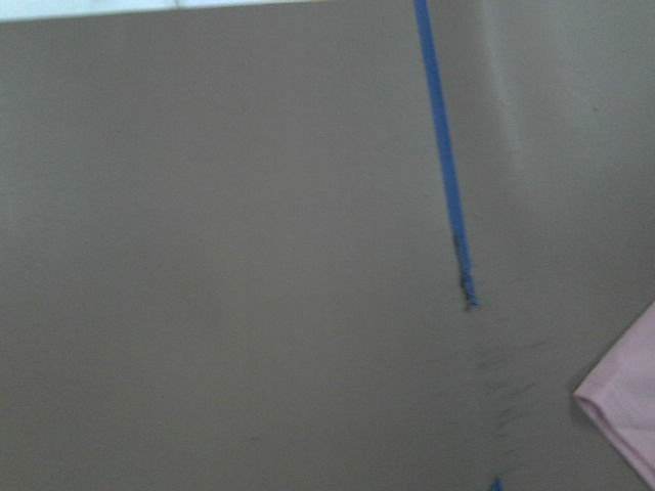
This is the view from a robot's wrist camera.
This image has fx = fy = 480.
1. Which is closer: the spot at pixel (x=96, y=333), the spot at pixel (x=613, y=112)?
spot at pixel (x=96, y=333)
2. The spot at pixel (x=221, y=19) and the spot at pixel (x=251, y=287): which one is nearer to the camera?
spot at pixel (x=251, y=287)
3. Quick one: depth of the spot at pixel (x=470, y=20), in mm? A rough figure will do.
378
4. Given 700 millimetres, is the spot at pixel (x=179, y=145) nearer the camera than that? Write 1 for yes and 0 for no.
1
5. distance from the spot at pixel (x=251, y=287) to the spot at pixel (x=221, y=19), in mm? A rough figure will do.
212
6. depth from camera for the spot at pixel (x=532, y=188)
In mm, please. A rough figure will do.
345
